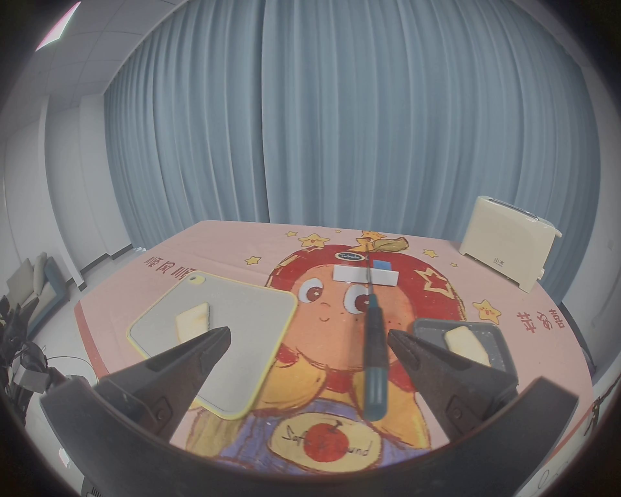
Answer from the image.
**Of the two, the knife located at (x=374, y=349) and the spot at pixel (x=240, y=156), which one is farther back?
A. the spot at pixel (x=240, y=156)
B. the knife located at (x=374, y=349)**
A

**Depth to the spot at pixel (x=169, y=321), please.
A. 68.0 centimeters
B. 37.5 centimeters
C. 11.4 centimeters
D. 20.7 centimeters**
D

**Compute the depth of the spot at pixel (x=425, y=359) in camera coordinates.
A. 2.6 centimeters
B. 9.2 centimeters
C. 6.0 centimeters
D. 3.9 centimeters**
C

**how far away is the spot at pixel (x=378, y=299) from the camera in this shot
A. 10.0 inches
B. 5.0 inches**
A

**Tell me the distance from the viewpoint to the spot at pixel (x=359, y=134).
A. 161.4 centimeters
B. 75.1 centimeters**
B

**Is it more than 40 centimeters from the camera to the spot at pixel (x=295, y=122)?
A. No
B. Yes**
B

